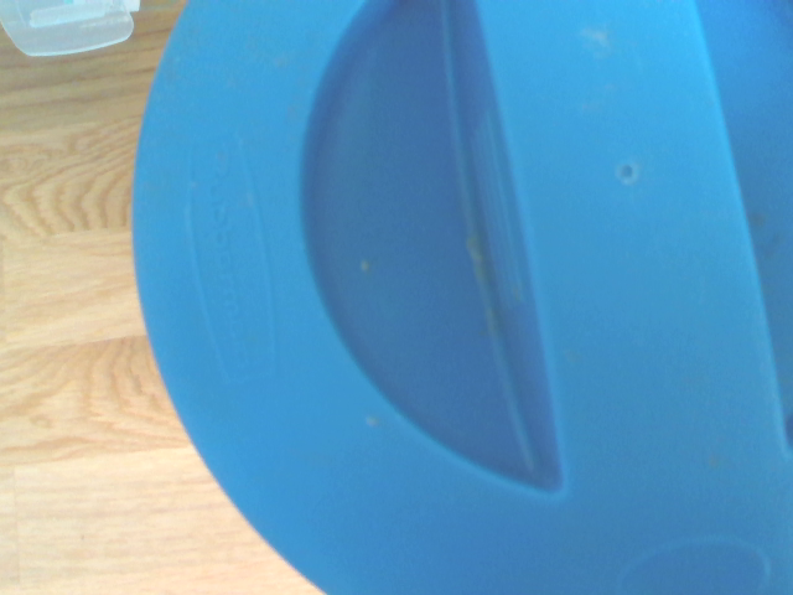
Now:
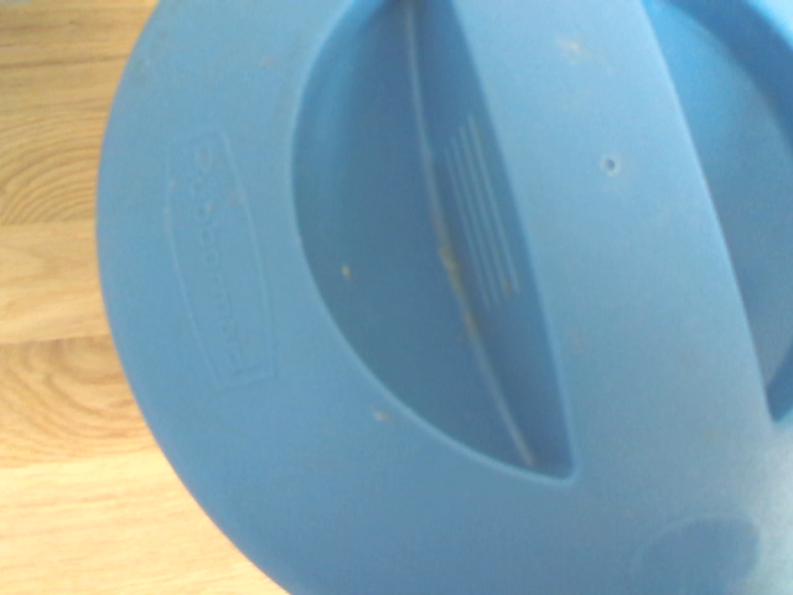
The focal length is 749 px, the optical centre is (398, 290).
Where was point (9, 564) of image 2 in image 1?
[171, 536]
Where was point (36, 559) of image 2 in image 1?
[195, 532]
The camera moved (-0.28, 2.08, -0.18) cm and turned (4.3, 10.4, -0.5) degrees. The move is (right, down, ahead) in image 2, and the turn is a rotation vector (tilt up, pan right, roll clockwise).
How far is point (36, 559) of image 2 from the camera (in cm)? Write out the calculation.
Same point in image 1: (195, 532)
Lens distortion: small
With the camera's turn undone = (195, 532) rotated by (-4.3, -10.4, 0.5) degrees = (28, 613)
Disparity in y = 613 - 559 = 54 px
Pixels from centre = 613 - 290 = 323 px
Depth = (focal length × move down - pixels from centre × move ahead) / disparity = (749 × 2.08 - 323 × (-0.18)) / 54 = (1557.92 - (-58.14)) / 54 = 1616.06 / 54 = 29.9 cm
